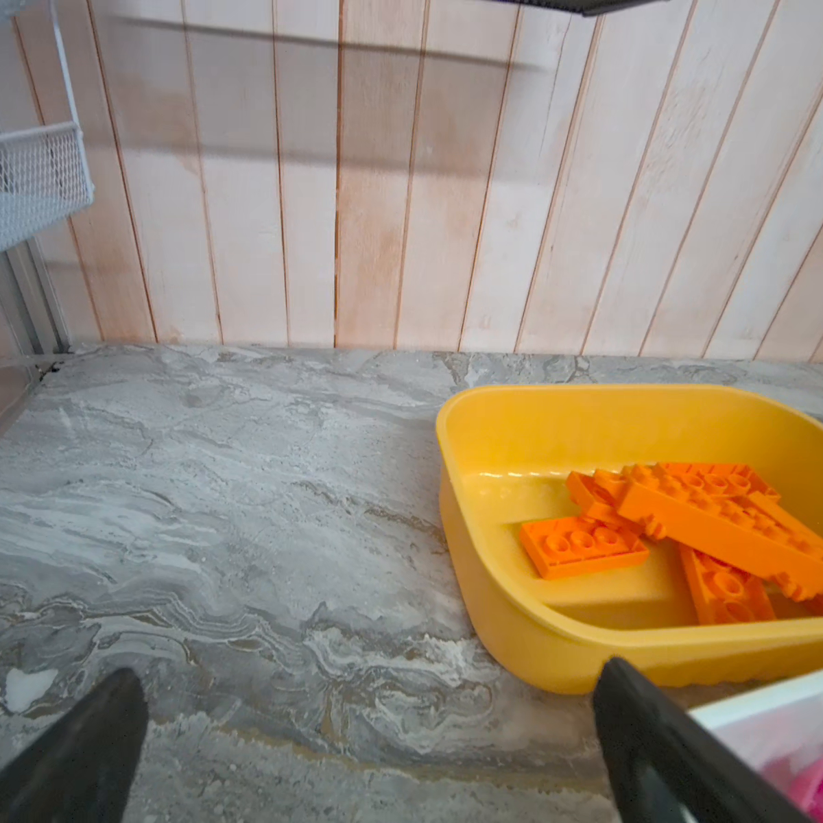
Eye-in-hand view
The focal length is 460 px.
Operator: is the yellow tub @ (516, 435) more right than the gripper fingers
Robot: yes
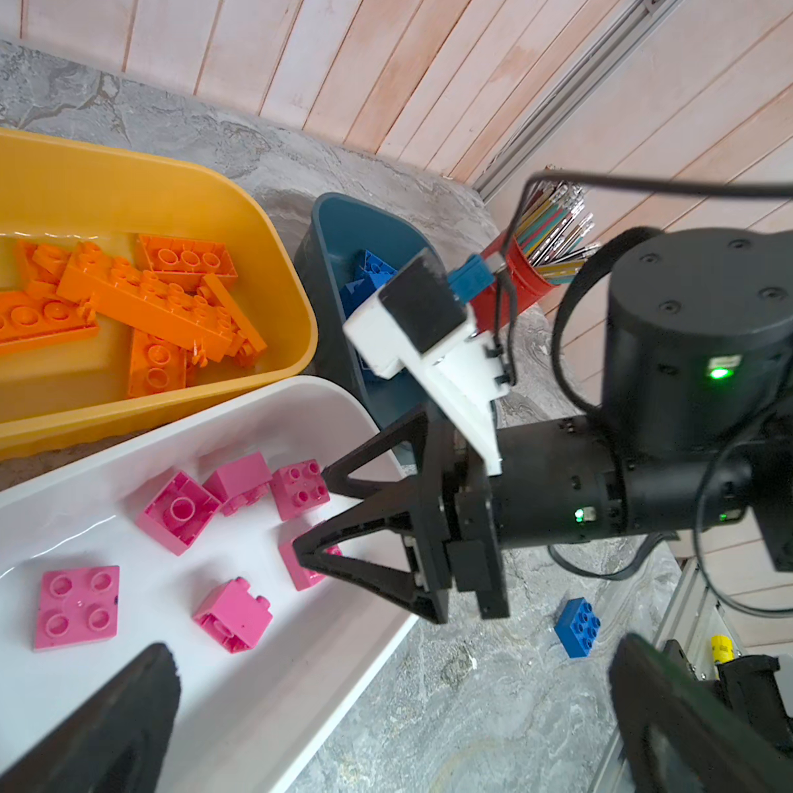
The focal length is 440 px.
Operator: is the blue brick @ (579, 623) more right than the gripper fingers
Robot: yes
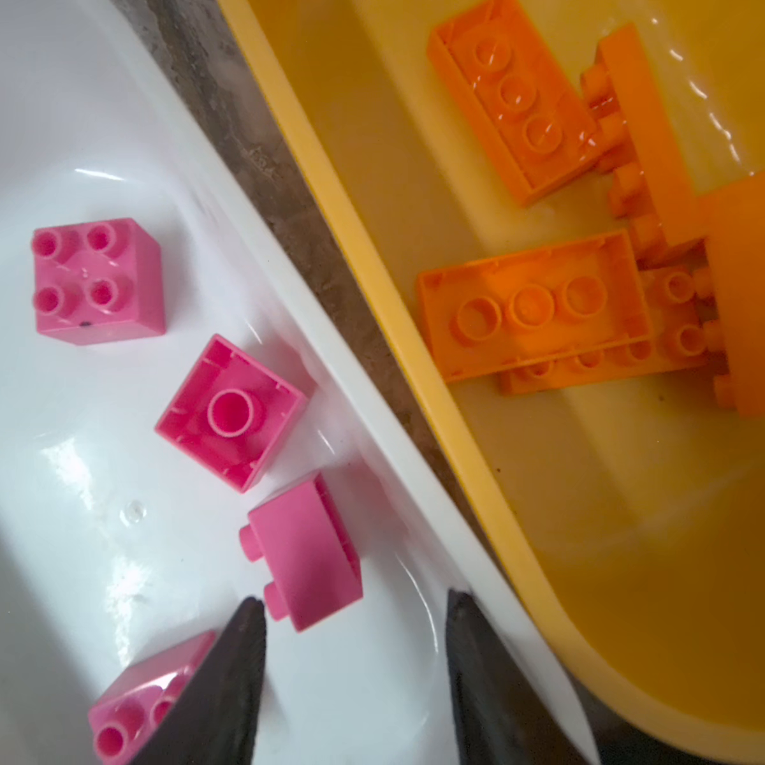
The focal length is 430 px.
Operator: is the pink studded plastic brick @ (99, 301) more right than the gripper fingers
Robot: no
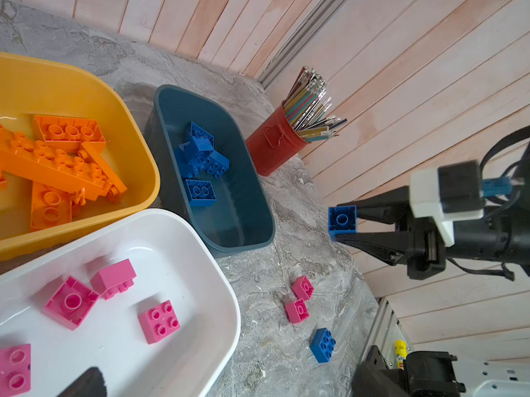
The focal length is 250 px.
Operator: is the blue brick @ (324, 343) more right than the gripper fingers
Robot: yes
